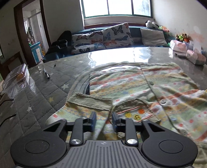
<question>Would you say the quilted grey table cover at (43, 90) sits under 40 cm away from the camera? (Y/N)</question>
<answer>Y.</answer>
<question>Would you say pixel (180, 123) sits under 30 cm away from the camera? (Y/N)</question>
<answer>Y.</answer>
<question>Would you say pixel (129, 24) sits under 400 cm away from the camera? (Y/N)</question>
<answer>Y.</answer>
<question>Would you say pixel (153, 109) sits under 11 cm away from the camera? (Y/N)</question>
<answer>N.</answer>
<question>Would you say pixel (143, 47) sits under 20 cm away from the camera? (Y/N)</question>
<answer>N.</answer>
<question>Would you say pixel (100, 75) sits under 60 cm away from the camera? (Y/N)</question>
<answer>Y.</answer>
